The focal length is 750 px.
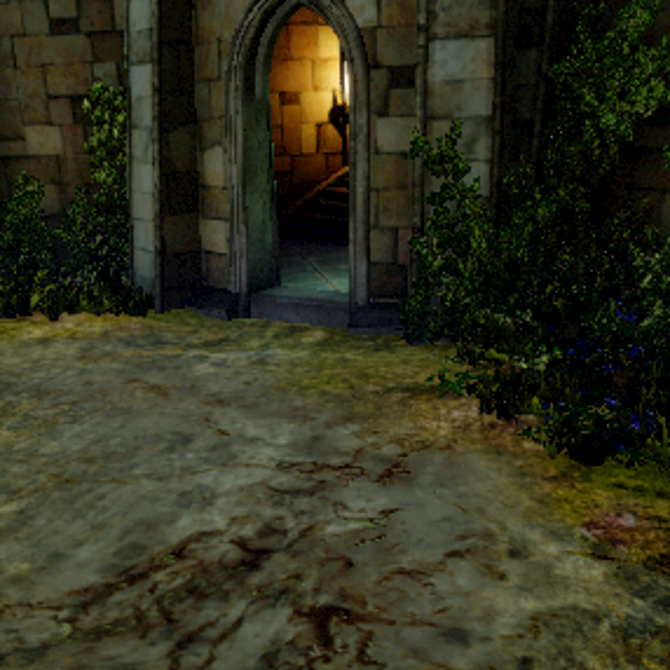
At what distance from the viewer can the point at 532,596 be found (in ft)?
13.3

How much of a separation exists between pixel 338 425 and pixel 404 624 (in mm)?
2797

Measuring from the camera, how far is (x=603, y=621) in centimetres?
381

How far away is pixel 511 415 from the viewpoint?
252 inches

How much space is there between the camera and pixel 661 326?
25.3 ft

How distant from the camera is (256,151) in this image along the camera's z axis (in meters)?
10.5

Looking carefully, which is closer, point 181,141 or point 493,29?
point 493,29

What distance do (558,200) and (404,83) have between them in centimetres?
233

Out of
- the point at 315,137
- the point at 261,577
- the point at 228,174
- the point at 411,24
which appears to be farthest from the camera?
the point at 315,137

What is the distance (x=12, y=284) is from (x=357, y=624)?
31.5 feet

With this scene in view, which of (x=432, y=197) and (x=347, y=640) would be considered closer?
(x=347, y=640)

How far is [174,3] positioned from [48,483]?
7.16m

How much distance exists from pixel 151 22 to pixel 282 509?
7.55m

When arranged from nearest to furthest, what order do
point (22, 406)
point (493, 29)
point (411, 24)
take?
point (22, 406), point (493, 29), point (411, 24)

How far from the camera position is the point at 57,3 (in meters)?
12.3

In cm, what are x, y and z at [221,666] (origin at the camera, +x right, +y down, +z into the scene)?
(-57, 166, 350)

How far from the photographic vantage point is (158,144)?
10426 mm

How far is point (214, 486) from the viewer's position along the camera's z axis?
5.46 meters

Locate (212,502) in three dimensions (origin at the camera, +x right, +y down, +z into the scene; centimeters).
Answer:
(-89, 122, 521)

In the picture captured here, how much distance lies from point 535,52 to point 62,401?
20.9 ft

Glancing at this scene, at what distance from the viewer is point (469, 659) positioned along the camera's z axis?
3.56 metres

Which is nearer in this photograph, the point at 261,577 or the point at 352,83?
the point at 261,577

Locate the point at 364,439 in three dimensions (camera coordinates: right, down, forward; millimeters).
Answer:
(235, 909, 6202)
